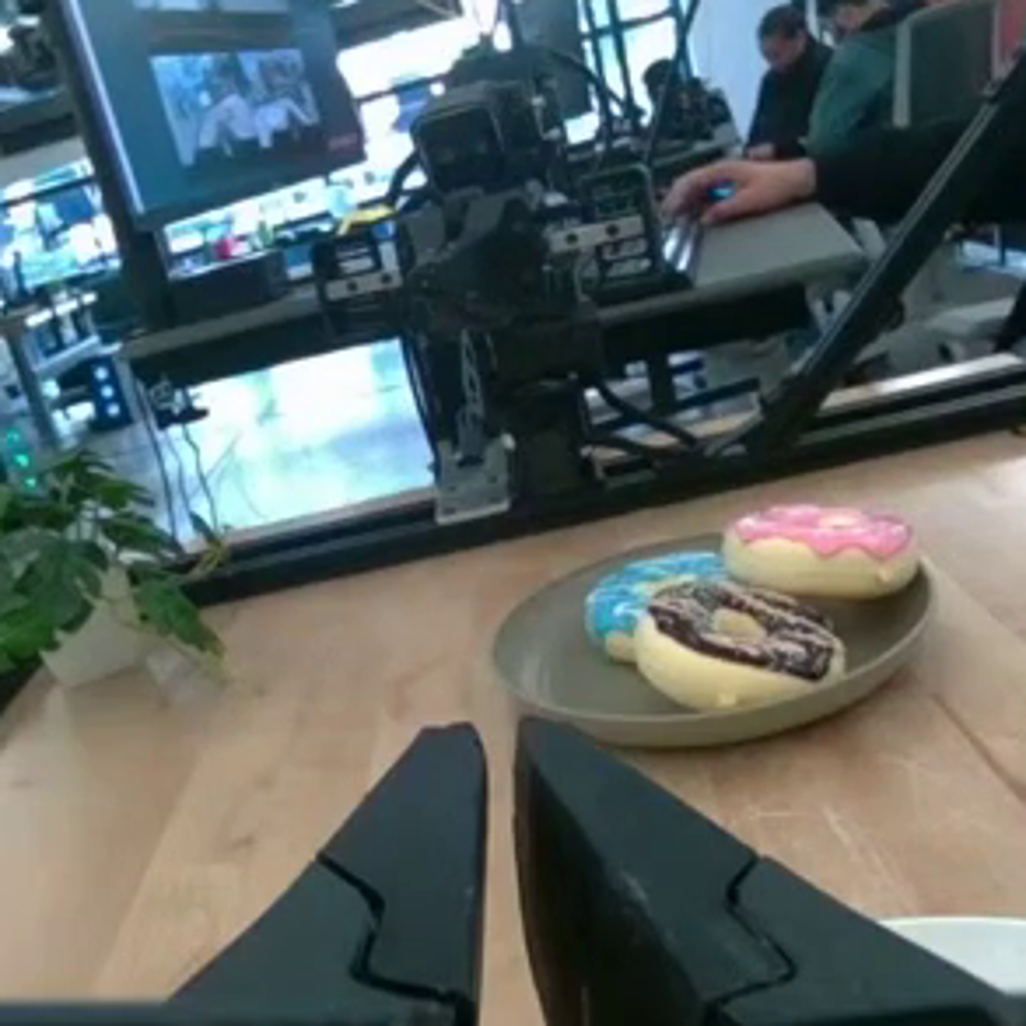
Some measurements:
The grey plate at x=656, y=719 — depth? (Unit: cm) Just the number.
43
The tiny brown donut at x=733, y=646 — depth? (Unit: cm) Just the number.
44
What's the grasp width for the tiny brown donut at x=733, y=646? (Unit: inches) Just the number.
3
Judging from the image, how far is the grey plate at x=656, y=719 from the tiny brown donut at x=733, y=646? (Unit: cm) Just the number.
4
